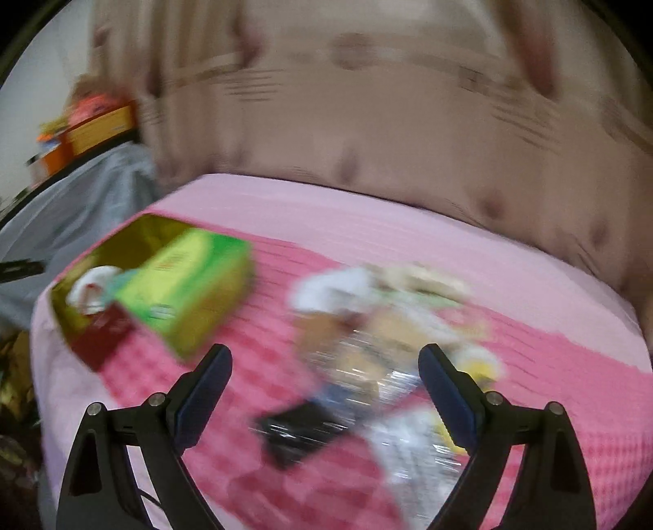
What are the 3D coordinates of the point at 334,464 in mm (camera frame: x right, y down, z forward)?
(6, 141, 149)

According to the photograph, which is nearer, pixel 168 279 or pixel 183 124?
pixel 168 279

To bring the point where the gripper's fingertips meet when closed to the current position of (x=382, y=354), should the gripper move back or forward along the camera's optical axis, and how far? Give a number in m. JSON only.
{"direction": "forward", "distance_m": 0.048}

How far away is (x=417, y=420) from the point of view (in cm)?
15.8

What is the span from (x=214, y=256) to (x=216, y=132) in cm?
50.9

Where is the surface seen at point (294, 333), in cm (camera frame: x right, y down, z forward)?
(-3.1, 5.6, 24.2)

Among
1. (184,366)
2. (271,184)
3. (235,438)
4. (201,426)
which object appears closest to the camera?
(201,426)

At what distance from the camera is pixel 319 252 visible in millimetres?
341

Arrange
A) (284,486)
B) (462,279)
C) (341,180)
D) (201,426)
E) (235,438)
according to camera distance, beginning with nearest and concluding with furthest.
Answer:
(201,426)
(284,486)
(235,438)
(462,279)
(341,180)

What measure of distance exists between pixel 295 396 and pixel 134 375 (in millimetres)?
169

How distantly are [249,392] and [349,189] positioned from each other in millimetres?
411

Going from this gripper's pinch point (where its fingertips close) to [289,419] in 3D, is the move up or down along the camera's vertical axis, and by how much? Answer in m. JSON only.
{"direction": "down", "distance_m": 0.072}

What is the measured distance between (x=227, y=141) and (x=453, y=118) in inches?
20.53

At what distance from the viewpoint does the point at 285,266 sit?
31.6 centimetres

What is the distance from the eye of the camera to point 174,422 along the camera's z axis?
0.183 feet

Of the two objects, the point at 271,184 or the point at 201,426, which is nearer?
the point at 201,426

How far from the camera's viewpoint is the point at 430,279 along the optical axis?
23.4 centimetres

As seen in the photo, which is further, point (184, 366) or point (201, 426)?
point (184, 366)

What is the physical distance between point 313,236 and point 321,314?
0.192 meters

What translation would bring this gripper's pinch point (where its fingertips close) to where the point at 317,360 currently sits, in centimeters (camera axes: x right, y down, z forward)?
(-0.8, 2.7, 5.4)

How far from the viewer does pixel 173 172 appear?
572 mm

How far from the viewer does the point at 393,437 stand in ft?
0.493

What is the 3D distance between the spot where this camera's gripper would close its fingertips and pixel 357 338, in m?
0.069

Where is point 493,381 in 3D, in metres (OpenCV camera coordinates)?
(0.131, 0.083, 0.152)

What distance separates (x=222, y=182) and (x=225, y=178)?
3.0 cm

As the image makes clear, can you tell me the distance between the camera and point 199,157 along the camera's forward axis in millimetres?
597

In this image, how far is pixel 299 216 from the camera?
1.365ft
